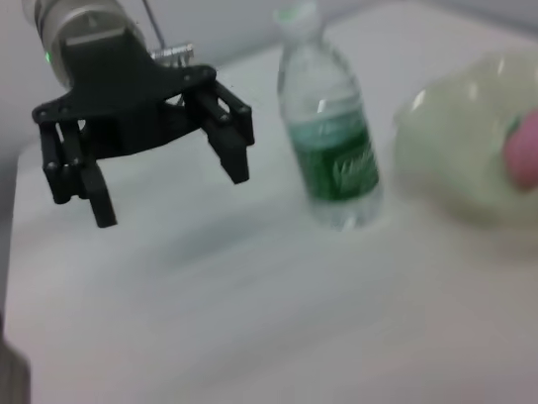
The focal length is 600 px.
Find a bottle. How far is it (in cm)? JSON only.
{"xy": [329, 137], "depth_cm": 42.5}
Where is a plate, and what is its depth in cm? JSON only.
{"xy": [459, 161], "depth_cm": 48.9}
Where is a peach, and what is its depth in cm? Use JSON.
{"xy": [530, 148], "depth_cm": 41.4}
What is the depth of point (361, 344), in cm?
37.2
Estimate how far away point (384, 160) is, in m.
0.54
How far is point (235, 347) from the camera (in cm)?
40.3
